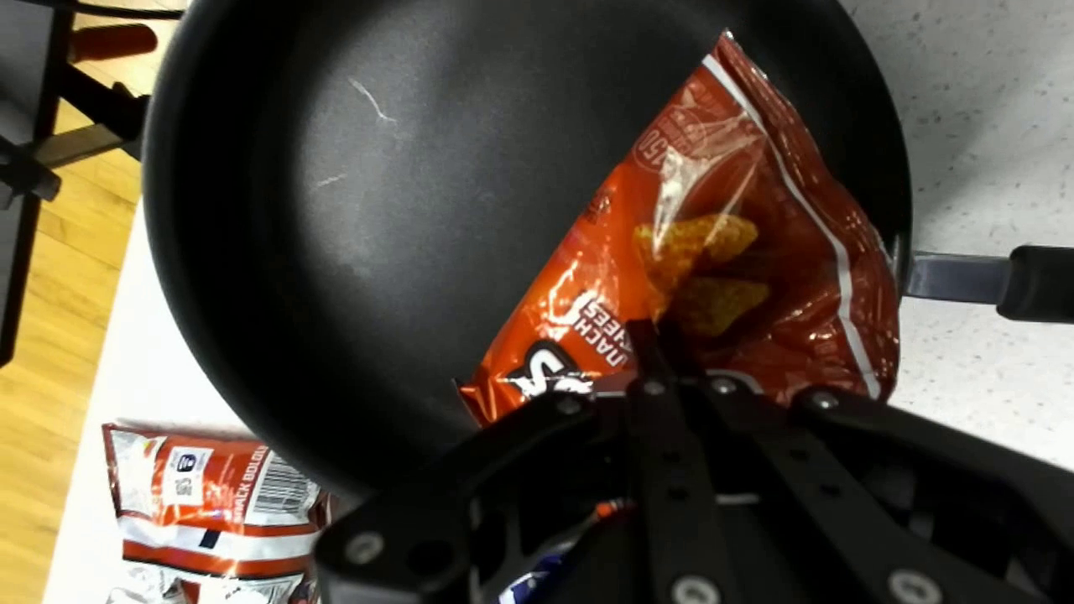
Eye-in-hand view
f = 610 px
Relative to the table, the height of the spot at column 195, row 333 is 6.0 centimeters.
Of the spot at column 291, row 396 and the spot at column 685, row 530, the spot at column 685, row 530 is higher.
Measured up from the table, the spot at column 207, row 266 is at 4.8 centimeters.
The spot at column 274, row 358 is 3.7 centimeters above the table.
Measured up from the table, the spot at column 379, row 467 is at 4.2 centimeters.
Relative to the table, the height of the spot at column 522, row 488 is 18.4 centimeters.
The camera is 26.3 centimeters above the table.
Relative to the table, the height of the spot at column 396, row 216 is 0.0 centimeters.
